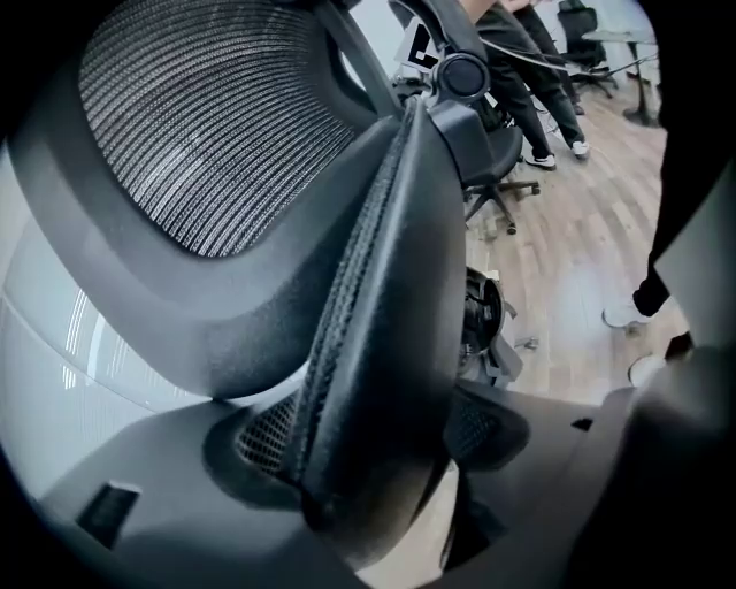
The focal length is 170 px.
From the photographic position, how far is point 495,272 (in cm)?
83.6

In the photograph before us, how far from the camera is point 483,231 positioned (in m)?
0.984

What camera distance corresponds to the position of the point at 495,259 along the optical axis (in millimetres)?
889

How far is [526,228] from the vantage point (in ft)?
2.577

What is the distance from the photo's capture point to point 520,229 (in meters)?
0.809
